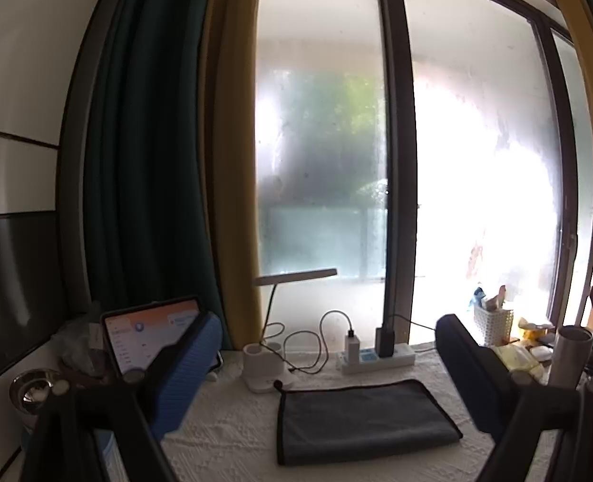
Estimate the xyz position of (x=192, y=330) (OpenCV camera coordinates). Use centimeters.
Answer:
(-3.8, 3.2, 9.8)

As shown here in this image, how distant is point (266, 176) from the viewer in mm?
802

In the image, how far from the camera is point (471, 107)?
2.549ft

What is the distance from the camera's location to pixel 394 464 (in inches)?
13.06

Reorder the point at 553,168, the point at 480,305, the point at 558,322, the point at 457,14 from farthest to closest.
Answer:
the point at 558,322, the point at 553,168, the point at 457,14, the point at 480,305

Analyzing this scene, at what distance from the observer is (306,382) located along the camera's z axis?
0.594 meters

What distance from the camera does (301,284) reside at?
2.783ft

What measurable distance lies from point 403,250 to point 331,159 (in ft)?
1.107

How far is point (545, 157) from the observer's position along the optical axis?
0.816 m

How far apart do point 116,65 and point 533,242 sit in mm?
1483

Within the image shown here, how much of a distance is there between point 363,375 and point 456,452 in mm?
308

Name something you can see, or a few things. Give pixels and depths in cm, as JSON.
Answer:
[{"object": "tabletop", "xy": [242, 468], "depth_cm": 33.8}, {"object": "power strip", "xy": [375, 361], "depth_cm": 63.3}, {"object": "towel", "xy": [363, 421], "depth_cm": 44.1}]

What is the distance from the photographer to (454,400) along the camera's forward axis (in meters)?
0.464

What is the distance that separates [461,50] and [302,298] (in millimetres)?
1020

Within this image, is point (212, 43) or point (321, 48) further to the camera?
point (321, 48)

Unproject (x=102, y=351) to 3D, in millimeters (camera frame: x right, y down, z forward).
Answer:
(-394, 217, 456)

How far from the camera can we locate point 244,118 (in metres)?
0.587

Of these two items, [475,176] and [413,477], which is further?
[475,176]
